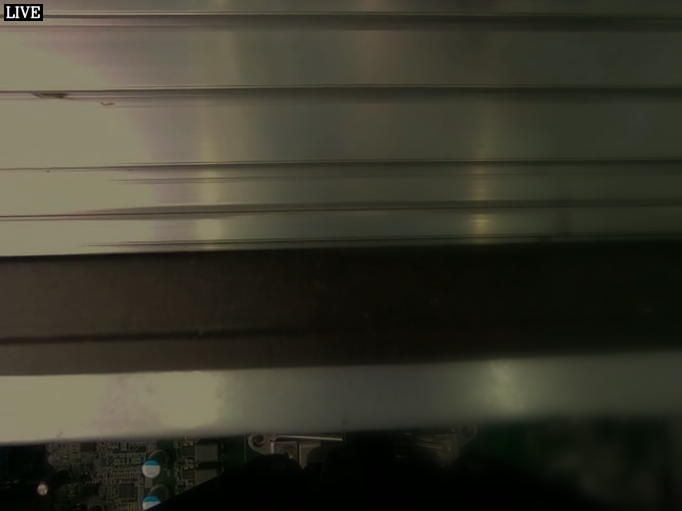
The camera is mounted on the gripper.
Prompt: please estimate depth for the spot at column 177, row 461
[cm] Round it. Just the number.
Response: 18

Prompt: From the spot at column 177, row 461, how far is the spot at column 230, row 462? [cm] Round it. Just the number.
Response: 2

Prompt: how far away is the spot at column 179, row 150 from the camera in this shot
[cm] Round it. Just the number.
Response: 22

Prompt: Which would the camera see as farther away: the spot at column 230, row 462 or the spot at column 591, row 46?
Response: spot at column 591, row 46

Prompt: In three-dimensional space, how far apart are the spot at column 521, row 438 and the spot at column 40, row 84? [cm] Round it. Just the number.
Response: 29

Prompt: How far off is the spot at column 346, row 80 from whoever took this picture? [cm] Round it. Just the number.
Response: 22

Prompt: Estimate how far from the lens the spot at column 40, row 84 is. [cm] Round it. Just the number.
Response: 21

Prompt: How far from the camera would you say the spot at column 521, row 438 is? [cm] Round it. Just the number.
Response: 19

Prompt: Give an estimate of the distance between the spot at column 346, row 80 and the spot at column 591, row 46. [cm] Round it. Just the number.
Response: 13

